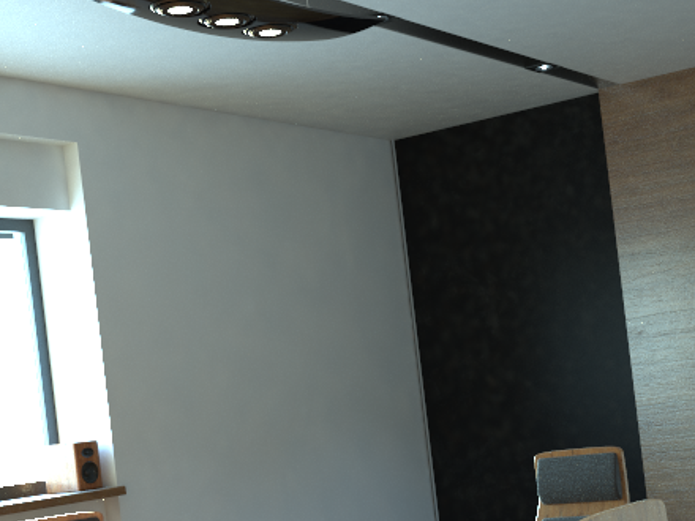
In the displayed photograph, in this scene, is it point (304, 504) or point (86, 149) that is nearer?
point (86, 149)

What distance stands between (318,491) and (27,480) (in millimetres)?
2473

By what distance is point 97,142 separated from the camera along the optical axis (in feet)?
32.1

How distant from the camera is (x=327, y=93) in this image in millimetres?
10570

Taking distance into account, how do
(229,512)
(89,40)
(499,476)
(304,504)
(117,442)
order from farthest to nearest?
1. (499,476)
2. (304,504)
3. (229,512)
4. (117,442)
5. (89,40)

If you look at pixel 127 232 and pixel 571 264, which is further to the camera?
pixel 571 264

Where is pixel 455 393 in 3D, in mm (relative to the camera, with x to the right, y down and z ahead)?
(946, 1169, 12213)

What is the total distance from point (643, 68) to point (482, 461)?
12.0 feet

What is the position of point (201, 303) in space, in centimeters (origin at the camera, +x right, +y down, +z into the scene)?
(-105, 32, 1034)

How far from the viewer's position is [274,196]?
11.2 metres

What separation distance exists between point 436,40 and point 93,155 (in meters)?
2.43

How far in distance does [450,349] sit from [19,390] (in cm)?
407

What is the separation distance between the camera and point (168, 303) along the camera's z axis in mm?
10066

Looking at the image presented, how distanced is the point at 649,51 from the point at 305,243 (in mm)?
3152

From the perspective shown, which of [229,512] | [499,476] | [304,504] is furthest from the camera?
[499,476]

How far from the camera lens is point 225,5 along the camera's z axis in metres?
4.00

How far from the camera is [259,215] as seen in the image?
36.2ft

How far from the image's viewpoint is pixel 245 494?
1038cm

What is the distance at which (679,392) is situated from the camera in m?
10.8

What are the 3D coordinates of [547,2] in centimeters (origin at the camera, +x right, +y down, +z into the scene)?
(123, -158, 865)

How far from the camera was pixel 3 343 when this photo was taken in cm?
953

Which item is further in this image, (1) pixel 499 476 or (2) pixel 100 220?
(1) pixel 499 476

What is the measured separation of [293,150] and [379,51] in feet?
7.21
